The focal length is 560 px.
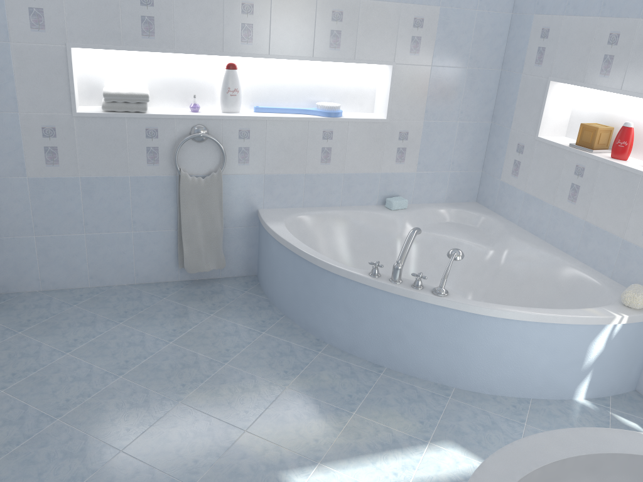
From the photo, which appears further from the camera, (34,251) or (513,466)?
(34,251)

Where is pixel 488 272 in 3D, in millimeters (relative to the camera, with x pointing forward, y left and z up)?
(3286, -987, -187)

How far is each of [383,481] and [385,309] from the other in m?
0.80

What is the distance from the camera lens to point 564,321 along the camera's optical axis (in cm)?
242

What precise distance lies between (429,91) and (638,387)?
1.99 meters

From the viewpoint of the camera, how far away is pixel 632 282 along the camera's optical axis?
269 centimetres

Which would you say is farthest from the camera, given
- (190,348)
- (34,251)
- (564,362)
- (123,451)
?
(34,251)

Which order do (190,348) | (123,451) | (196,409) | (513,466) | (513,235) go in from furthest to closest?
(513,235), (190,348), (196,409), (123,451), (513,466)

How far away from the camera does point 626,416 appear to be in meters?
2.51

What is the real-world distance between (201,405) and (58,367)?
28.3 inches

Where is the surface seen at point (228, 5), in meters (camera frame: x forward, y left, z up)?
(2.90, 0.48, 1.23)

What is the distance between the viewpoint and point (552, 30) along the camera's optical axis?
10.2 feet

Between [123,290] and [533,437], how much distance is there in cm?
267

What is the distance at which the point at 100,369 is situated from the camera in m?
2.53

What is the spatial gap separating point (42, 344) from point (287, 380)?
1.20 metres

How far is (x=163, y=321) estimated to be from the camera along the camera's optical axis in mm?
2959

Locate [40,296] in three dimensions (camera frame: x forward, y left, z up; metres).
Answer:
(3.10, 1.56, -0.31)

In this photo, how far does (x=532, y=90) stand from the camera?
3284 millimetres

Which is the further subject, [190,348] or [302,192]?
[302,192]

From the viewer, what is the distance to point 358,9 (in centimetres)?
312

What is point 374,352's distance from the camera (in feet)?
8.95

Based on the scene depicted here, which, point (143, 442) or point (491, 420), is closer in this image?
point (143, 442)

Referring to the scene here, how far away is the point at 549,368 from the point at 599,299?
49cm
